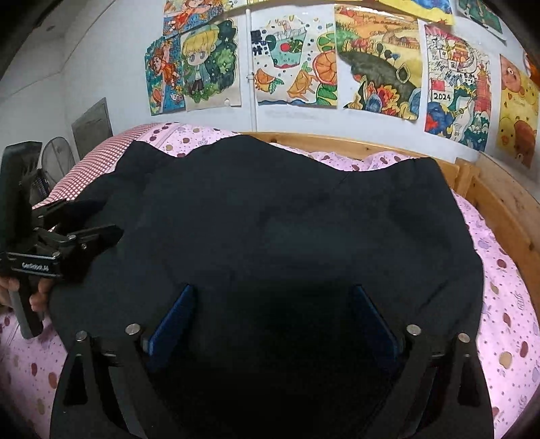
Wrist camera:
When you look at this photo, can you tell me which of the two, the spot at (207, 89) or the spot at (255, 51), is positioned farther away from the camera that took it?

Of the spot at (207, 89) and the spot at (255, 51), the one farther from the camera is the spot at (207, 89).

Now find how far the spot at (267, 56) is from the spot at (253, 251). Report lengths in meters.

In the real scene, the spot at (253, 251) and the spot at (267, 56) are separated by 0.665 m, point to point.

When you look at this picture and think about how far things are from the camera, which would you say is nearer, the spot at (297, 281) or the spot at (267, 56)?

Out of the spot at (297, 281) and the spot at (267, 56), closest to the camera is the spot at (297, 281).

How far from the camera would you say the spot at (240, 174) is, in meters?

The range from the camera to the spot at (240, 174) is 0.168 m.

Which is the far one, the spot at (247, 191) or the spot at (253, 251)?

Given the spot at (247, 191) and the spot at (253, 251), the farther one from the lens is the spot at (247, 191).

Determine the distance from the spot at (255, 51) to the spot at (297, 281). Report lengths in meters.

The distance separating the spot at (255, 51) and the spot at (297, 281) is roughly 0.711 m.

